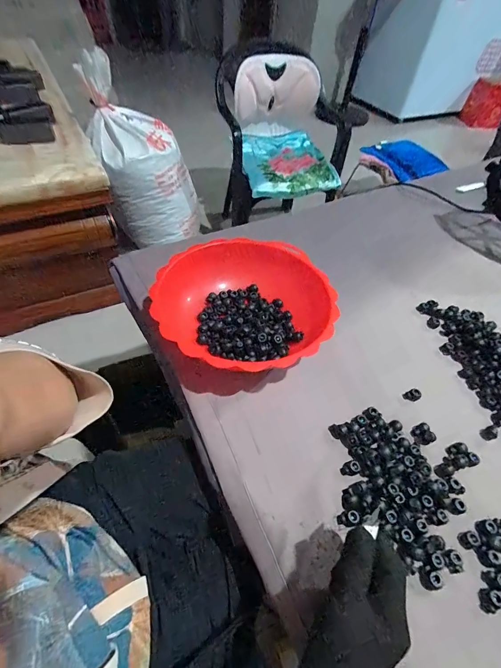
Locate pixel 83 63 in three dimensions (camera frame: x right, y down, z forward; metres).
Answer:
(-0.571, -0.927, 1.146)

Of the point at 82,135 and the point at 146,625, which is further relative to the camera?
the point at 82,135

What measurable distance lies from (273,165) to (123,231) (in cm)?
70.2

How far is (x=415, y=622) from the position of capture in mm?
304

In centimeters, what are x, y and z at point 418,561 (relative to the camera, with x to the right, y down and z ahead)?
(16.0, 21.7, 31.8)

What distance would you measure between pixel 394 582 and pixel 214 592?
0.600ft

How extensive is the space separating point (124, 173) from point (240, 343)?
97.3 centimetres

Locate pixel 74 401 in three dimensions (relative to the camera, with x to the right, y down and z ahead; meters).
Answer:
(-0.130, 0.050, 0.246)

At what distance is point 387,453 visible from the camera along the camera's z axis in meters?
0.381

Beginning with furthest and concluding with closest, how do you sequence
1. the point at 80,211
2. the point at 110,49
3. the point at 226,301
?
the point at 110,49, the point at 80,211, the point at 226,301

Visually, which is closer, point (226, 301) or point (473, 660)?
point (473, 660)

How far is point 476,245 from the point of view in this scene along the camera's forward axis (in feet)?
2.428

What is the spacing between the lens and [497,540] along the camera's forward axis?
34.1cm

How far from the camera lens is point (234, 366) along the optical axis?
0.376m

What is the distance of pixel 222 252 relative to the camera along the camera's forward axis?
502 mm

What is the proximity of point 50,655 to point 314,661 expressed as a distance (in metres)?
0.186

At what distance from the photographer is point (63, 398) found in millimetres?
241

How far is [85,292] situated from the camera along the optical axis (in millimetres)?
1180

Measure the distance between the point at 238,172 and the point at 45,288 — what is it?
2.845 feet

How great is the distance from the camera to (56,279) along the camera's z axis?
1113mm

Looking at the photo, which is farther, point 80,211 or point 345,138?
point 345,138

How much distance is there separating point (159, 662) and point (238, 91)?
5.094ft

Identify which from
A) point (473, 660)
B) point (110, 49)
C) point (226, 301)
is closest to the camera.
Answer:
point (473, 660)
